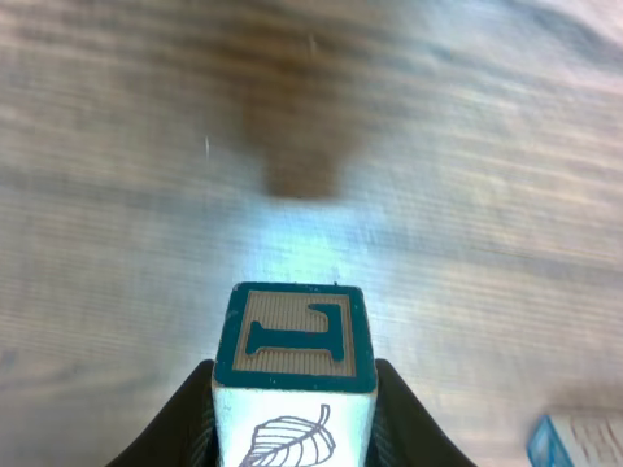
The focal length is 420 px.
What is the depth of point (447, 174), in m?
0.125
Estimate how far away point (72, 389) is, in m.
0.192
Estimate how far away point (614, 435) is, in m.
0.172
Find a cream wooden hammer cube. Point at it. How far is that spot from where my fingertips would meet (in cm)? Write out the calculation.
Where the fingertips would meet: pixel (281, 383), depth ≈ 9.5 cm
Cream wooden hammer cube: pixel (293, 376), depth ≈ 7.5 cm
Ahead = object depth - fingertip depth = 7.5 - 9.5 = -2.0 cm
Right of the fingertips ≈ 0.2 cm
Down from the fingertips ≈ -0.9 cm
Distance = sqrt(ahead^2 + right^2 + down^2) = sqrt((-2.0)^2 + 0.2^2 + (-0.9)^2) = 2.2 cm
